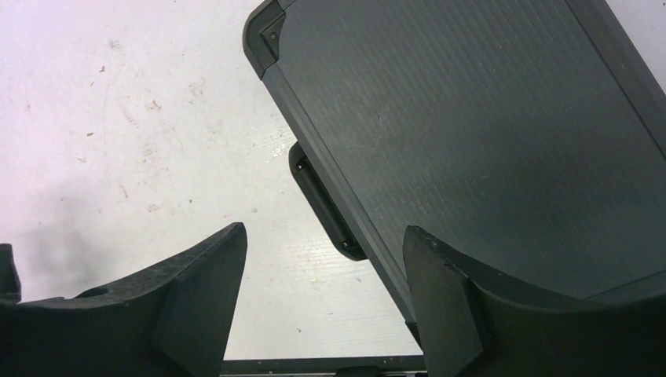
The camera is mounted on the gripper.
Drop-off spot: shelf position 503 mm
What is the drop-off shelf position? 503 mm
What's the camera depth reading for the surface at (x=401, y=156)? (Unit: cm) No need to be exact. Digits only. 25
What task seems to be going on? Perhaps reaching for the case's handle
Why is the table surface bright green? The surface isn't green; it's white with some small marks.
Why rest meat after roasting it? Resting lets the juices settle so the meat stays moist when cut.
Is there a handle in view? Yes, a black one
